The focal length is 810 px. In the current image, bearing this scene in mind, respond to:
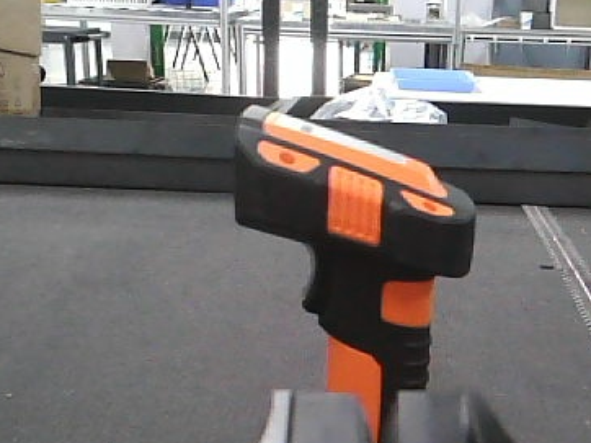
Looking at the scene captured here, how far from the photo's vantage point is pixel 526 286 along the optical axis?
64.3cm

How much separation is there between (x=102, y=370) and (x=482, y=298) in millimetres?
288

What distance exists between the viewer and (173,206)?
2.876 feet

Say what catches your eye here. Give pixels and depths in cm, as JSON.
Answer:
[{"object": "scanner gun", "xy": [353, 218], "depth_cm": 29.2}]

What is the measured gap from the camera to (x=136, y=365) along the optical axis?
1.717 feet

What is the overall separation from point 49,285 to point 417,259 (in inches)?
17.22

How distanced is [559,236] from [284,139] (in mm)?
543

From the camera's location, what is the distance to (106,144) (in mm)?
936

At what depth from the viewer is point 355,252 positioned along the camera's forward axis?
0.988 feet

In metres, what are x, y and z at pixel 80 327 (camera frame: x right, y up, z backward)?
(-0.149, -0.075, -0.582)

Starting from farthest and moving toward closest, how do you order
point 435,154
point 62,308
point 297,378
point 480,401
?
point 435,154 → point 62,308 → point 297,378 → point 480,401

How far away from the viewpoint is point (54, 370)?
1.706 feet

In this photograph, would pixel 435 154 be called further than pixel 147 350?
Yes

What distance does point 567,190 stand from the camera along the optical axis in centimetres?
87.9

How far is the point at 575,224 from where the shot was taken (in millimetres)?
811

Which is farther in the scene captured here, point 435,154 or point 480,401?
point 435,154

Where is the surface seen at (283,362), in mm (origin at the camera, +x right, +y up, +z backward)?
(-8, -92, -525)

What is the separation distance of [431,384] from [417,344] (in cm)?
17.6
